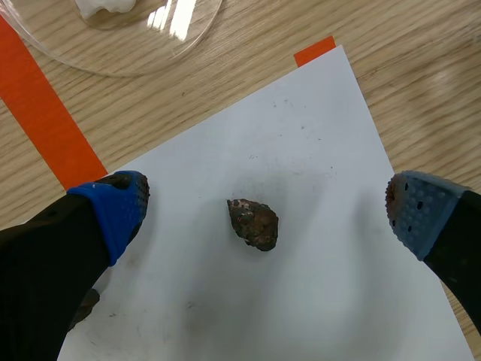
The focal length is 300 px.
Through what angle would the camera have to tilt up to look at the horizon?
79°
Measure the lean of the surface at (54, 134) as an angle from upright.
90°
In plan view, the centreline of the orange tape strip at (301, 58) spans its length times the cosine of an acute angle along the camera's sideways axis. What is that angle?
27°
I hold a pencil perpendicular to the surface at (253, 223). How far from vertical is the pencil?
21°
